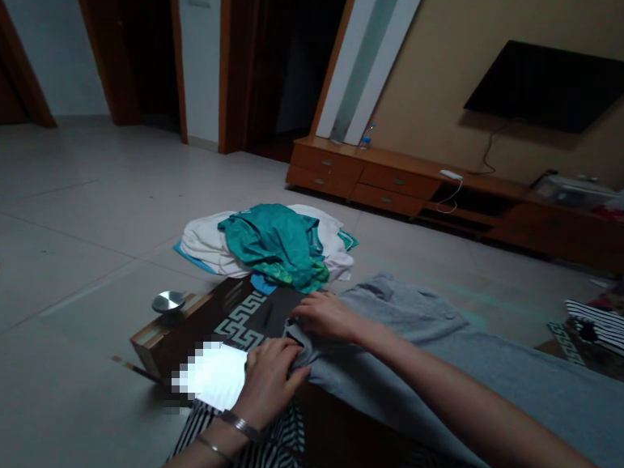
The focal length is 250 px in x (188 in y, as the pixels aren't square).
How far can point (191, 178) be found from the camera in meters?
1.949

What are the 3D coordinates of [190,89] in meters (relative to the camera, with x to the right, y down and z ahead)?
(-1.029, -1.621, 2.117)

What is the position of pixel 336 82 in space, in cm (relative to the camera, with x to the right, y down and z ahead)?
(16.8, -138.6, 172.5)

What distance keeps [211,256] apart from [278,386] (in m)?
0.363

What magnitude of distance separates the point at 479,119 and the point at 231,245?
205.0 centimetres

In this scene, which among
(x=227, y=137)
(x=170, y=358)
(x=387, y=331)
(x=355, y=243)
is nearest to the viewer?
(x=387, y=331)

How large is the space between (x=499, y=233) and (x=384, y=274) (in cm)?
160.3

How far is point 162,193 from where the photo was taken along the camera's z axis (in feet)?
5.444

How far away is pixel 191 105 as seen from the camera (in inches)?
88.53

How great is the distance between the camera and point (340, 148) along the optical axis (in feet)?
6.567

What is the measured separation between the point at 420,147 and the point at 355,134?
1.649 feet

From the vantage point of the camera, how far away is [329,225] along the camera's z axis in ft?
2.474

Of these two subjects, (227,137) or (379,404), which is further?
(227,137)

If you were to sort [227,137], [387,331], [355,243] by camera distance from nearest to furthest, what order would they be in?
[387,331]
[355,243]
[227,137]

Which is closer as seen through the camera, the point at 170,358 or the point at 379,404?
the point at 379,404

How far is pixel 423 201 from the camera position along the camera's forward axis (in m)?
1.721

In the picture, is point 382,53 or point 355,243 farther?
point 382,53

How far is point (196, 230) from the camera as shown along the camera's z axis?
626 mm

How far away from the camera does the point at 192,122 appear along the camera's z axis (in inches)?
93.12

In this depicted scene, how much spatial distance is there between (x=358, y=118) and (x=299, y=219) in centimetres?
162.9

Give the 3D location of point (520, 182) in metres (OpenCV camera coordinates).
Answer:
(1.473, -0.483, 1.771)

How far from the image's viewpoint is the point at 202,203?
66.55 inches

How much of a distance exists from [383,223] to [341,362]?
156.5 centimetres
